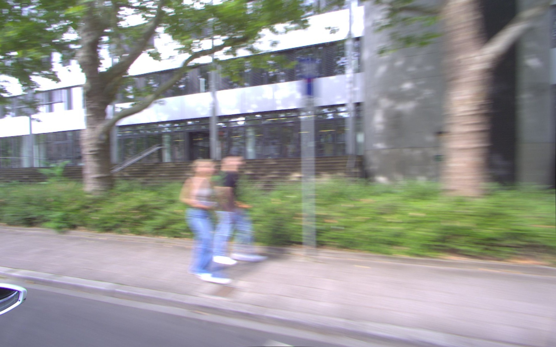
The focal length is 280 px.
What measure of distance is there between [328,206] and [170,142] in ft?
65.6

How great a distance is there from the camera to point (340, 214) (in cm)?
552

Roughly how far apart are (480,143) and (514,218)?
47.3 inches

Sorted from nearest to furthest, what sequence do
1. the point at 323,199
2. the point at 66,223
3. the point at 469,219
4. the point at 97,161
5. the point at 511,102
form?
the point at 469,219, the point at 323,199, the point at 66,223, the point at 97,161, the point at 511,102

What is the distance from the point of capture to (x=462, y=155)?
4.67 metres

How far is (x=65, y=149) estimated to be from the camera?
31188mm

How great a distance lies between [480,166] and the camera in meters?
4.65

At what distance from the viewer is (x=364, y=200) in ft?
20.4

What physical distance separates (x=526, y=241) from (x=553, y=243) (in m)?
0.28

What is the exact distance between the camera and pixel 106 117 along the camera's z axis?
25.6 ft

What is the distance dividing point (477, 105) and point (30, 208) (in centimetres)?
1003

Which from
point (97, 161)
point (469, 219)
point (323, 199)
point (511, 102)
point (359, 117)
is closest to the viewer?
point (469, 219)

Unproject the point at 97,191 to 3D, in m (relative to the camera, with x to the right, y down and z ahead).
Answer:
(-4.83, 0.33, 7.59)

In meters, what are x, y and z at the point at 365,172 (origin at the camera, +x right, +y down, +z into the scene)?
(4.07, -0.29, 13.20)

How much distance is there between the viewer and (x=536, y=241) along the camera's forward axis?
392cm

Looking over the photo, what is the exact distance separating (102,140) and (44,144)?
28.3m

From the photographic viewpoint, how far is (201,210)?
4.00 meters

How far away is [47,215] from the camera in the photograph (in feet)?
23.4

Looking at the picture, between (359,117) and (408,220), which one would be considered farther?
(359,117)

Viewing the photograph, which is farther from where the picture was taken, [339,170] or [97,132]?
[339,170]

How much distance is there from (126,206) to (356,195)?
5473mm

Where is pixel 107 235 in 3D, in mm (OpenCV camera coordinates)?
(-3901, 1248, 6502)

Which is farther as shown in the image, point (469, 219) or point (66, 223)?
point (66, 223)
